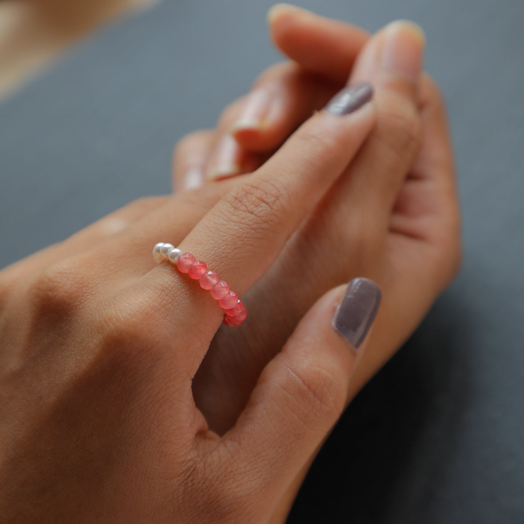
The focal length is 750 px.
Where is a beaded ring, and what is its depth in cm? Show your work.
Location: (204, 280)
Edge pixels: (159, 242), (245, 317)
Apparent span = √((245 − 159)² + (317 − 242)²) = 114 px
Real span ≈ 2.1 cm
Depth = focal length × real span ÷ apparent span = 750 × 2.1 ÷ 114 = 13.8 cm
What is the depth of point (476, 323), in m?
0.191
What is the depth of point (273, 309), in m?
0.167
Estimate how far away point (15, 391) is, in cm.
14.0
